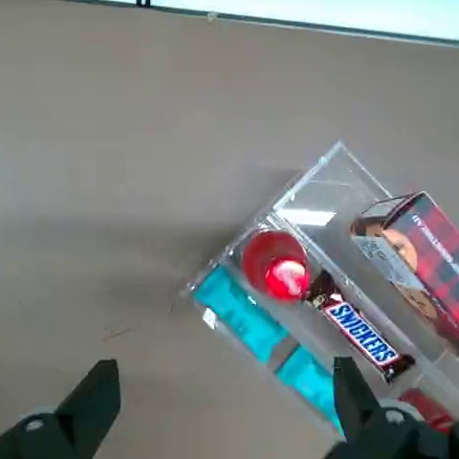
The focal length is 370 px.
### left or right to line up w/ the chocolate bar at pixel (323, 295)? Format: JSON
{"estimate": "right"}

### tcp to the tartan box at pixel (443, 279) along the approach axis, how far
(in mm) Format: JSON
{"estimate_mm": 92}

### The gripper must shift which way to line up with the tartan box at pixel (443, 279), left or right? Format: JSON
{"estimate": "right"}

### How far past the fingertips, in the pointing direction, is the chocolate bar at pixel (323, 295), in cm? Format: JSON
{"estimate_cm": 22.8}

